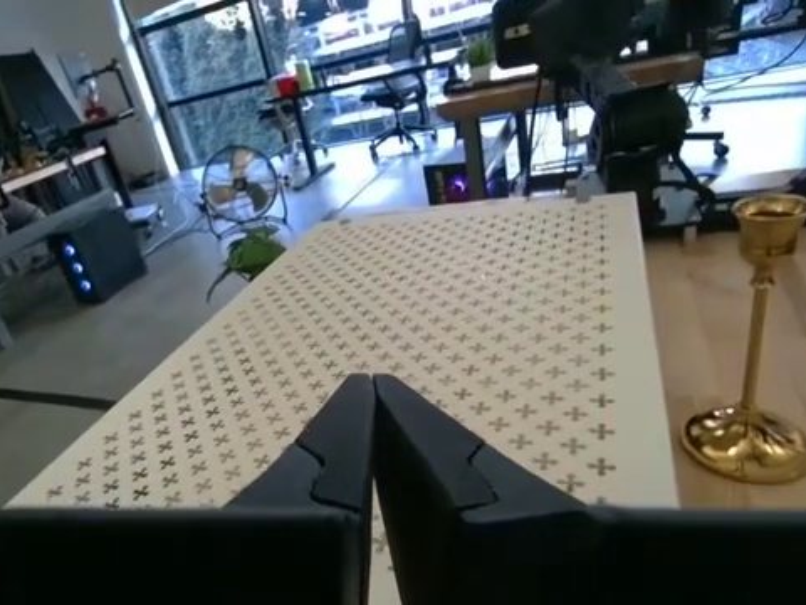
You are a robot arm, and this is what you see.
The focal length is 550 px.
TCP centering move for the tall gold candle stick holder at (741, 439) ... 25 centimetres right and 14 centimetres down
the tall gold candle stick holder at (741, 439) offset from the fingertips along pointing direction ... 19 centimetres
the gold stem at (763, 276) left/right of gripper ... right
the gold stem at (763, 276) along-axis offset from the jaw tips ... 19 centimetres
